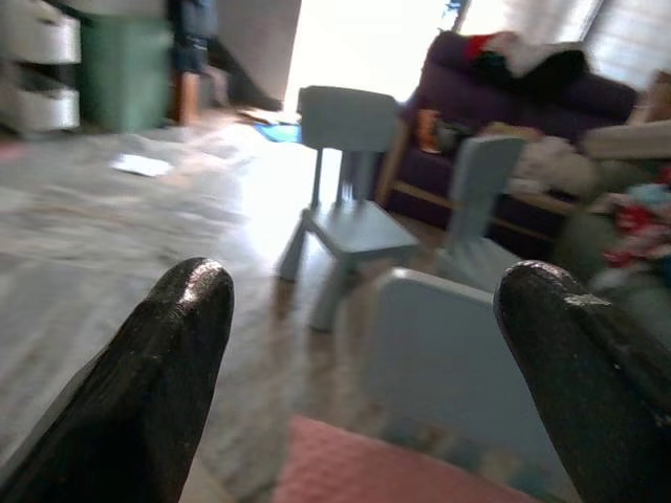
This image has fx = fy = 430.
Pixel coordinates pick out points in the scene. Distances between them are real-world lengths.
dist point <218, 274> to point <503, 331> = 2.9 inches.
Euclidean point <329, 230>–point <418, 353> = 30.9 inches.
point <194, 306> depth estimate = 3.1 inches.
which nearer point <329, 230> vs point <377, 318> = Point <377, 318>.
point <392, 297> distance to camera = 19.4 inches.
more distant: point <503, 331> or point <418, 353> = Point <418, 353>.
